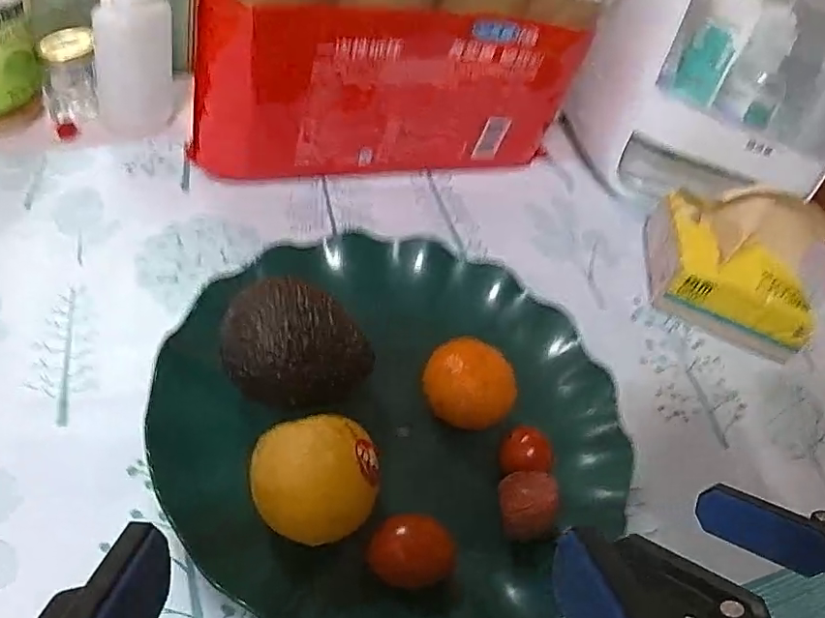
If the orange fruit at pixel (468, 382) is struck on the side facing away from the dark brown fruit at pixel (290, 347), which way does it get knocked from the camera's view, right or left?
Answer:
Left.
Poking the orange fruit at pixel (468, 382) so it drifts toward the dark brown fruit at pixel (290, 347): right or left side, as the camera sees it?
Answer:
Right.
Moving the white sterilizer box at pixel (737, 68) away from the photo's centre by pushing: which side is the pusher on, left or right?
Answer:
Left.
